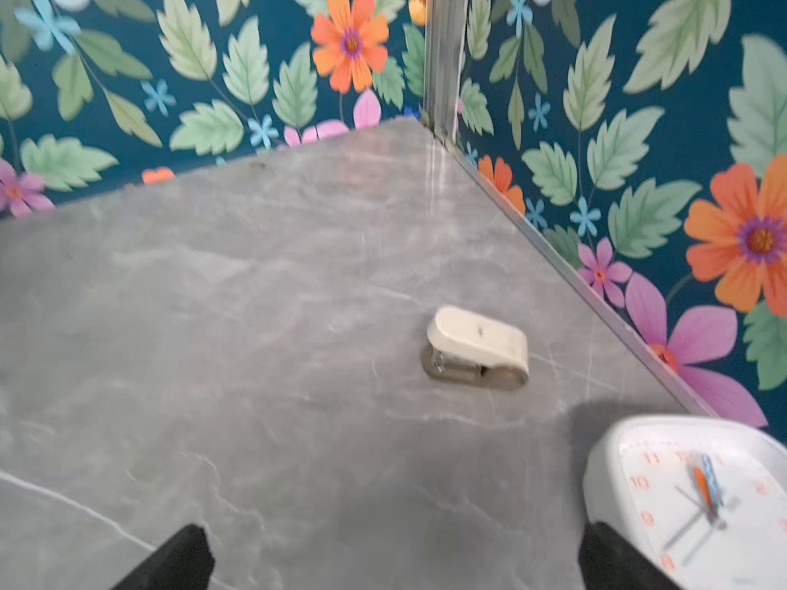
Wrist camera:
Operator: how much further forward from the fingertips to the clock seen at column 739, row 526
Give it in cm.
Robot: Roughly 5 cm.
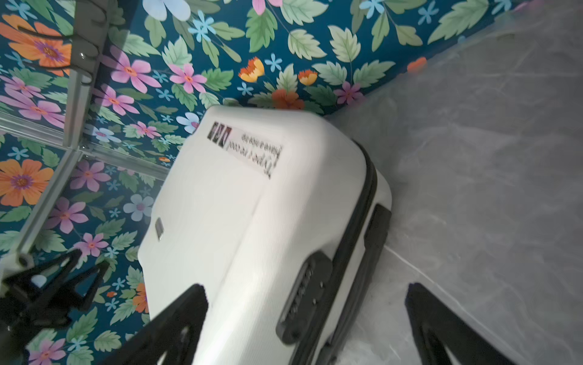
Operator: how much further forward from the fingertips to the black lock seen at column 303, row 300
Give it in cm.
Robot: Roughly 5 cm.
